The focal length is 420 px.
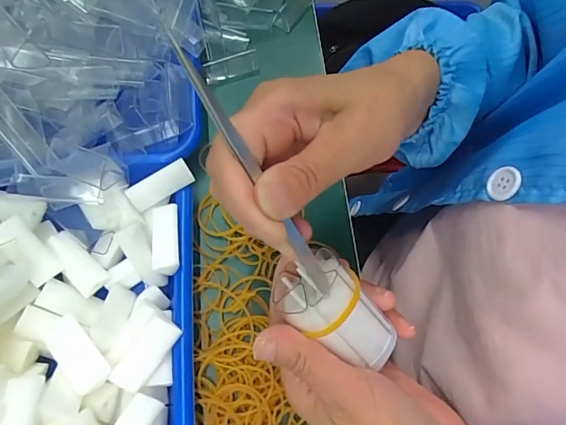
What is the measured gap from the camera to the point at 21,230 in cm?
25.6

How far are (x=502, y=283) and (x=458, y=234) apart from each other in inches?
2.04

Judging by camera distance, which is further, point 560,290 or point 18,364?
point 18,364

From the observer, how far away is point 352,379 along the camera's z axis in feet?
0.671

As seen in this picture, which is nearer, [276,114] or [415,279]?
[276,114]

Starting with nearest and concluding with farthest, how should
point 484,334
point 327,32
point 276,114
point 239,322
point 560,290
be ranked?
point 276,114 → point 560,290 → point 484,334 → point 239,322 → point 327,32

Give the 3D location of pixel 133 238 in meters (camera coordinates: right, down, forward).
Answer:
(-0.097, 0.017, 0.268)

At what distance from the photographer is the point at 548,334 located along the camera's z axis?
208mm

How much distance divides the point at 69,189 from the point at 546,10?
0.340m

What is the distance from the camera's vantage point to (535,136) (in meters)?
0.237

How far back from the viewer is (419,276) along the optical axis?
1.052ft

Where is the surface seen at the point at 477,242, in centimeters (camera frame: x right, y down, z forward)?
(11.5, 1.7, 25.6)

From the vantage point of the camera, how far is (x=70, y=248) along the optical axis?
27.4cm

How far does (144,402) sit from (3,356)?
88 millimetres

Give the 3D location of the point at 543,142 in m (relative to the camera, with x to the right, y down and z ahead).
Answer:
(0.139, -0.038, 0.229)

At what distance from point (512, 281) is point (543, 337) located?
0.031 metres

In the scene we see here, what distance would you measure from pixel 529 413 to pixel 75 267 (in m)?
0.268

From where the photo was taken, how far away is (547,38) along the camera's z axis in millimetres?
285

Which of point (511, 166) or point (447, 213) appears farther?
point (447, 213)

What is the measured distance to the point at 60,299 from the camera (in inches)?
10.33

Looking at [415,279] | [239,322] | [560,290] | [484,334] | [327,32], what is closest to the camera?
[560,290]

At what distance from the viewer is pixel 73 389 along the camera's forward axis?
9.09 inches

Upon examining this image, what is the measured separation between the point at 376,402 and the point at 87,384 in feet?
0.517
